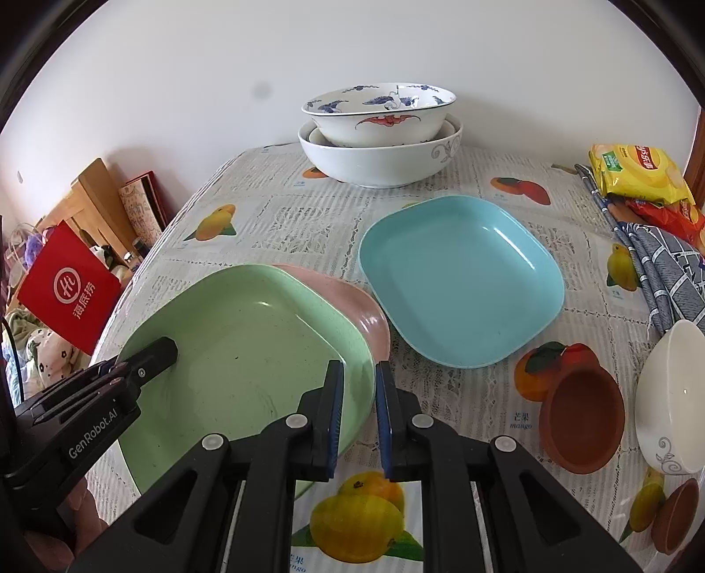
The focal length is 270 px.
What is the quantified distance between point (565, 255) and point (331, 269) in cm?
23.0

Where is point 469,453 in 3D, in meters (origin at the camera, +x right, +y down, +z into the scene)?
(0.032, 0.044, 0.065)

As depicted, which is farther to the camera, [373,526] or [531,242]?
[531,242]

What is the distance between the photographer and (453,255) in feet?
0.707

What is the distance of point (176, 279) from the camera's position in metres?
0.254

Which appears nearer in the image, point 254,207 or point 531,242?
point 531,242

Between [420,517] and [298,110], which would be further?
[298,110]

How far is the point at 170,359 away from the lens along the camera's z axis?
0.143 meters

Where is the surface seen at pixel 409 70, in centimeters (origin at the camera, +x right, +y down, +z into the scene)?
(7.6, -34.1, 29.0)

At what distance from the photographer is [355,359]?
0.428ft

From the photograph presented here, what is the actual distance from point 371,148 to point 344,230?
8.3 cm

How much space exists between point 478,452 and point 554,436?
0.097m

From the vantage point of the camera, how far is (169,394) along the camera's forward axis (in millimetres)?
135

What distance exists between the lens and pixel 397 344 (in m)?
0.185

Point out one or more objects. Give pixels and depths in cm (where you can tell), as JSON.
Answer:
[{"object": "red bag", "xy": [71, 287]}, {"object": "blue-and-red patterned bowl", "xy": [379, 110]}, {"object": "large white bowl", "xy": [384, 163], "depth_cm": 23.4}, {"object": "green square plate", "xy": [247, 353], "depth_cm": 15.4}, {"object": "blue square plate", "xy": [463, 278], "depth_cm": 20.4}, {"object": "checked cloth", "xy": [666, 269]}]

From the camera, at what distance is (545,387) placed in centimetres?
15.0

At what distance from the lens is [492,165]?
314 millimetres

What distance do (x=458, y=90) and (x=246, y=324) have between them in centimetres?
42.0
